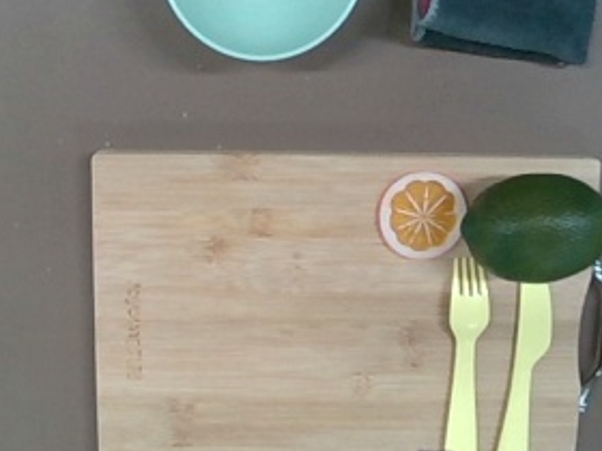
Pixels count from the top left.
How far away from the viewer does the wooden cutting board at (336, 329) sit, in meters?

It's 0.569m away.

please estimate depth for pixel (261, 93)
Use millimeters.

Looks like 542mm.

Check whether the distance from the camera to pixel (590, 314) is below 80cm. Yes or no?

Yes.

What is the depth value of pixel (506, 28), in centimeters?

Pixel (506, 28) sits about 51.0cm away.

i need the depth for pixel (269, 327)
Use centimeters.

Close to 56.5cm.

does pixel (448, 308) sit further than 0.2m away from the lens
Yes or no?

Yes.

